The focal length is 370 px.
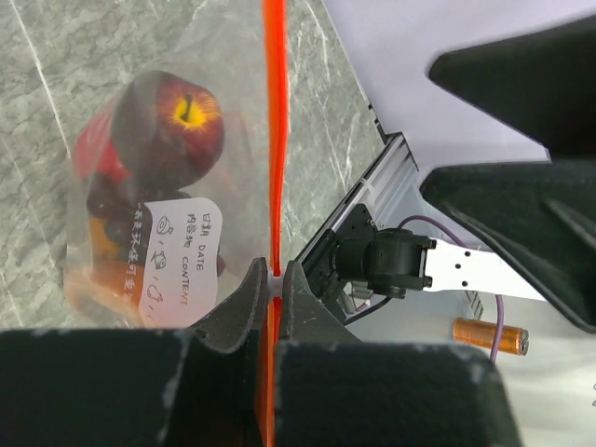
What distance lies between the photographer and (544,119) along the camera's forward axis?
17.2 centimetres

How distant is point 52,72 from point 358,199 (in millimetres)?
435

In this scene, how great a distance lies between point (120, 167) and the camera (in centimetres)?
22.6

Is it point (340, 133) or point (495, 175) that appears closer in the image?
point (495, 175)

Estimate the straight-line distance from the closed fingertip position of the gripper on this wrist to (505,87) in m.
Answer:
0.130

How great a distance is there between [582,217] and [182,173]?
20.0 cm

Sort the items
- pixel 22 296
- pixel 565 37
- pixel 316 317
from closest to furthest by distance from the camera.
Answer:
pixel 316 317 → pixel 565 37 → pixel 22 296

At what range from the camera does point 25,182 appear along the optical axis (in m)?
0.301

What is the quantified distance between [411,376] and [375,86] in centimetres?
69.1

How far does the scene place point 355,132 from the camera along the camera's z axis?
23.95 inches

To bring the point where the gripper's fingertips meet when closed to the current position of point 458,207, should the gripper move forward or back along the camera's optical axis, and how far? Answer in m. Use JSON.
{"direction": "back", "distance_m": 0.029}

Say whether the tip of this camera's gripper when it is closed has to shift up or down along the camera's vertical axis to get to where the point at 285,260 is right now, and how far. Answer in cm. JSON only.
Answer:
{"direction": "down", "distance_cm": 2.9}

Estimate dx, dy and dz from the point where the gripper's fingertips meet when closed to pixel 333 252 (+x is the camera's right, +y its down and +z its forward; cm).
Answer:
(6.1, 2.3, 39.8)

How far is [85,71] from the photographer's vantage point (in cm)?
33.2

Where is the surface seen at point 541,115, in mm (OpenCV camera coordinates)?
(116, -52, 171)

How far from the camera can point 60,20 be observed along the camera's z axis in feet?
1.046

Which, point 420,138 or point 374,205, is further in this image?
point 420,138

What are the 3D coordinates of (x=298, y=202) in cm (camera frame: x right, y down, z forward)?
(0.2, -3.3, 51.6)

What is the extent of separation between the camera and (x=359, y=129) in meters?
0.617

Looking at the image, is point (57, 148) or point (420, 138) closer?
point (57, 148)

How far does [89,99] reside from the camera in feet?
1.097

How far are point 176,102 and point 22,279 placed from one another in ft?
0.681

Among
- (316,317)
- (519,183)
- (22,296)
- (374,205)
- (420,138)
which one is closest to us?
(316,317)

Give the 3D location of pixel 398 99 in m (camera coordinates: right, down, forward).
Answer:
(0.183, -0.228, 0.654)

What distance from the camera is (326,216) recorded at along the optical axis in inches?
21.89

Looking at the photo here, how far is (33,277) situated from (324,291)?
1.159ft

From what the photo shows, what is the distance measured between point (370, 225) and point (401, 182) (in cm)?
14.3
